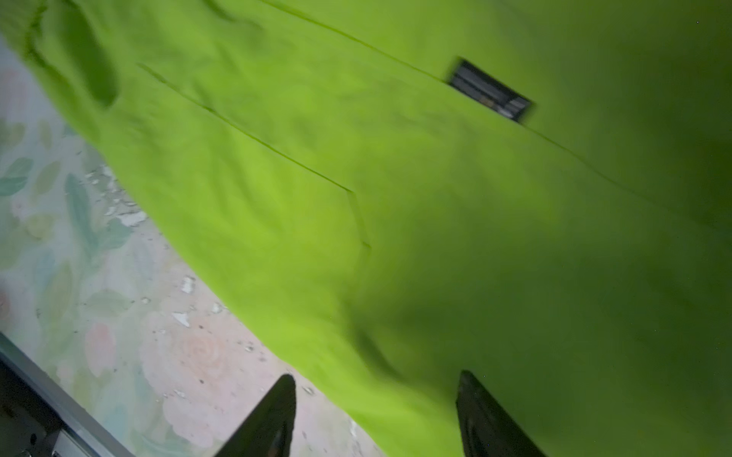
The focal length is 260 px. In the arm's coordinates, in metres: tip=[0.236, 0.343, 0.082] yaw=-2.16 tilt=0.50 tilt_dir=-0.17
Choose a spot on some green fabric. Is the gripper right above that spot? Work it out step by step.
Green fabric: at (395, 158)
Going straight down, the gripper lands at: (386, 342)
Gap right in the image ≈ 0.006 m
Gap up in the image ≈ 0.086 m
Image right, in the arm's axes = (cos(yaw), sin(yaw)) = (cos(-2.16), sin(-2.16)) = (-0.556, -0.831)
Image up, in the arm's axes = (-sin(yaw), cos(yaw)) = (0.831, -0.556)
Move = gap right · image right + gap up · image up = 0.006 · (-0.556, -0.831) + 0.086 · (0.831, -0.556) = (0.068, -0.053) m
New position = tip + move = (0.236, 0.343) + (0.068, -0.053) = (0.304, 0.290) m
Distance to move = √(0.068² + (-0.053)²) = 0.086 m
Lined up (within 0.02 m)? 0.086 ≥ 0.02, so no
